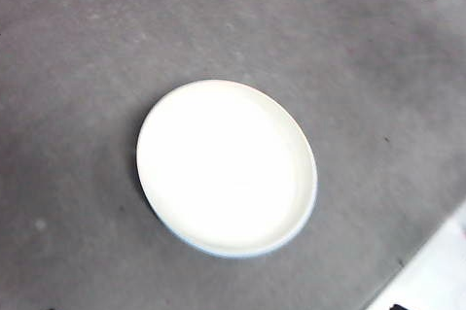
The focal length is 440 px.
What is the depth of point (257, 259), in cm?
49.1
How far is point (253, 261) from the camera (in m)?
0.489
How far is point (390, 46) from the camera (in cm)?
62.3
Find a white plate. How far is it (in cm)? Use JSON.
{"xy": [227, 166], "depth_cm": 50.5}
